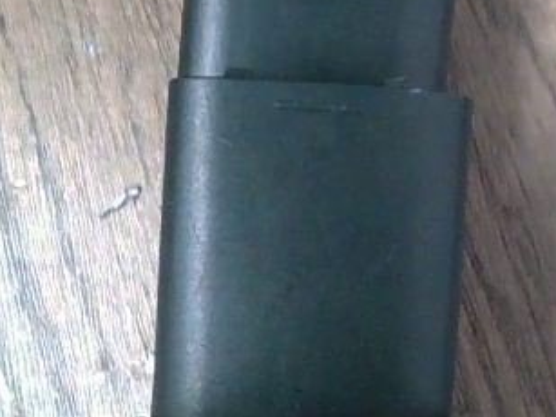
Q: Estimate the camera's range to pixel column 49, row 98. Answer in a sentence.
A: That's 0.138 meters.
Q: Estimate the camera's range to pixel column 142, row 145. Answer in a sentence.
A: That's 0.132 meters.
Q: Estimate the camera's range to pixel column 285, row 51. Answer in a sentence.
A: That's 0.093 meters.
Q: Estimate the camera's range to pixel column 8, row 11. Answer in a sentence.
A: That's 0.143 meters.
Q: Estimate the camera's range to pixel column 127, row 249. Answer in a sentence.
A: That's 0.130 meters.
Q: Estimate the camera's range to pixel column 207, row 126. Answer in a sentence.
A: That's 0.089 meters.
